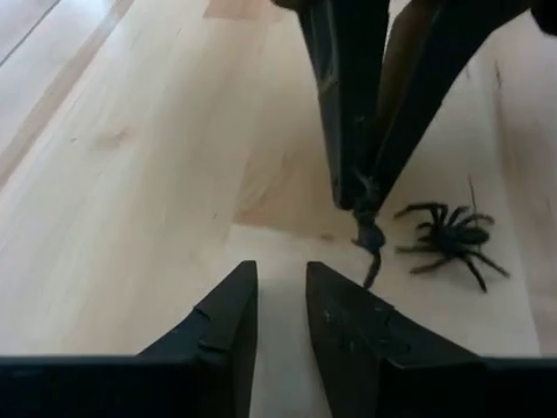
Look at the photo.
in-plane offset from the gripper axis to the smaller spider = right: 0.053 m and up: 0.008 m
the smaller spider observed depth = 0.116 m
